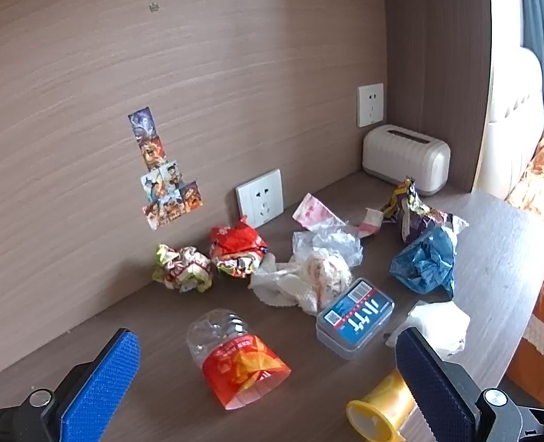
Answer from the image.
Question: How far back from the lens is the crushed bottle seen at (x=234, y=362)?
a: 18.0 cm
b: 27.8 cm
c: 43.0 cm
d: 11.6 cm
Answer: b

Question: Estimate the camera's range to pixel (x=314, y=266).
a: 53.0 cm
b: 35.9 cm
Answer: b

Question: What's the z-distance of pixel (x=348, y=281) from the camera?
a: 23.3 cm
b: 35.9 cm
Answer: b

Question: Camera-to-pixel (x=241, y=421) range?
a: 233.5 cm
b: 113.0 cm
c: 26.4 cm
d: 54.6 cm
Answer: c

Question: So how far away from us is pixel (x=302, y=95) in this picture?
a: 73.1 cm
b: 48.4 cm
Answer: b

